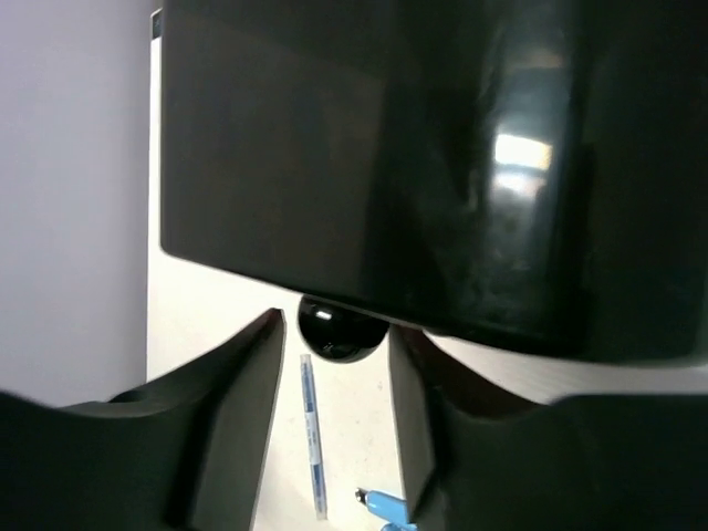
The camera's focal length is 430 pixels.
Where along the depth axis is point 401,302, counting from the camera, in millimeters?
Estimated at 83 mm.
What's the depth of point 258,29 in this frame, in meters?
The camera is 0.115 m from point 258,29.
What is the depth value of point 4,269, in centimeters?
Around 61.6 cm.
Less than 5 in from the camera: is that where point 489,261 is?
Yes.
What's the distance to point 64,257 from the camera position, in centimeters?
The depth is 66.4 cm.
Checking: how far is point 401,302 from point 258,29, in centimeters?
Best guess: 8.6 cm.
